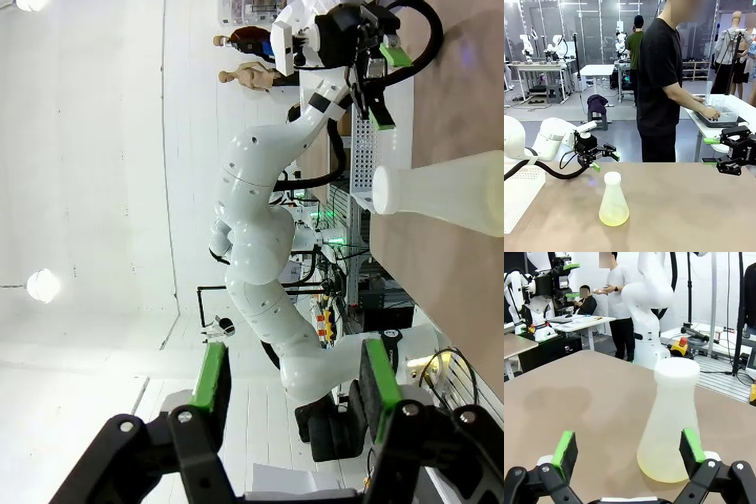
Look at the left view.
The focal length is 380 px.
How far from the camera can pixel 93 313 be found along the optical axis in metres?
4.388

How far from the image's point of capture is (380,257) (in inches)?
36.06

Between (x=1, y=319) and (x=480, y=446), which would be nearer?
(x=480, y=446)

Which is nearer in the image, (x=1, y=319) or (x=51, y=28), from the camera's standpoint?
(x=51, y=28)

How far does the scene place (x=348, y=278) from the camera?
1.944 metres

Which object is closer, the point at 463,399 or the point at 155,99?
the point at 463,399

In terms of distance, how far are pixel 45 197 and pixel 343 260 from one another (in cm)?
358.2

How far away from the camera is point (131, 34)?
3.548 m

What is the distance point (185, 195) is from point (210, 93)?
3.742ft

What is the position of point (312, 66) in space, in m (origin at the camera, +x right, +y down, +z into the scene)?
(0.081, -0.263, 0.489)

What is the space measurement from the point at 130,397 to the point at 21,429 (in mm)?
1068

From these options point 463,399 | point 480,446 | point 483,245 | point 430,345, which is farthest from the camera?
point 430,345

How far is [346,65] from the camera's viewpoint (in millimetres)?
447

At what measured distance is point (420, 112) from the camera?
618mm

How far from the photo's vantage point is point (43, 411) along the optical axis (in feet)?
9.246

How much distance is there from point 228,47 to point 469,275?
3.970 metres

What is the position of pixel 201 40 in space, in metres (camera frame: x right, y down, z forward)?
(-0.586, -2.278, 3.648)

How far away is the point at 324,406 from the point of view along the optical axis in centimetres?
263.8

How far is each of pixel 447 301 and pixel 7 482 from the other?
312.8cm

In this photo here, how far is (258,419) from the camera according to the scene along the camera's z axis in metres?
3.041

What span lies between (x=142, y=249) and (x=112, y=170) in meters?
0.960

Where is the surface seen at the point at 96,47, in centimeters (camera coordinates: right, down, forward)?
(-176.3, -224.5, 354.6)

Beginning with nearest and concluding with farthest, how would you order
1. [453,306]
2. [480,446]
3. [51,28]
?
[480,446]
[453,306]
[51,28]
